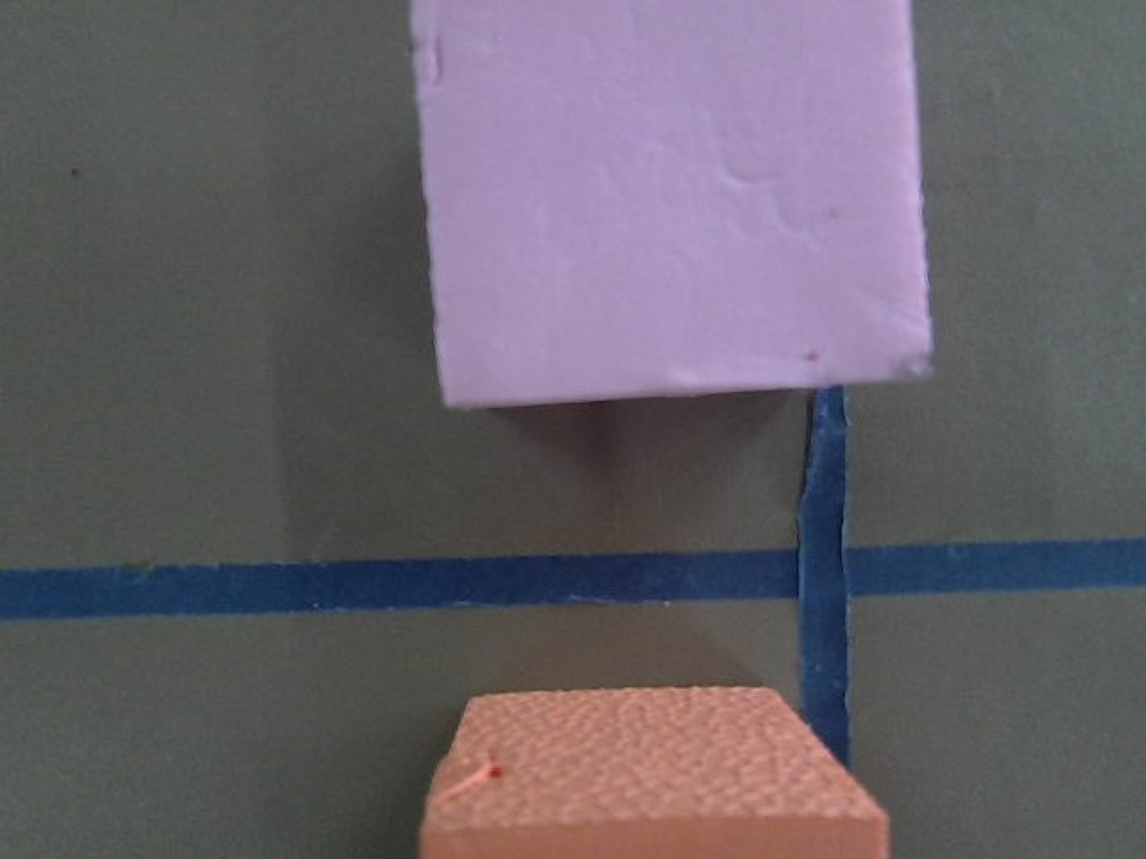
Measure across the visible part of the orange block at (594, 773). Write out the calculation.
Real span ≈ 6.1 cm
Endpoints: (436, 773), (849, 773)
Span in pixels = 849 - 436 = 413 px
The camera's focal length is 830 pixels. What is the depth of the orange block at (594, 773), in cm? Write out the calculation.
Distance from the camera = focal length * real span / span in pixels = 830 * 6.1 / 413 = 12.3 cm
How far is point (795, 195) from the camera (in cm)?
10.3
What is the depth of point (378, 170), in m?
0.160
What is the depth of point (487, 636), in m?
0.163
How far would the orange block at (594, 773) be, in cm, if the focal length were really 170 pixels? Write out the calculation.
Distance from the camera = focal length * real span / span in pixels = 170 * 6.1 / 413 = 2.5 cm
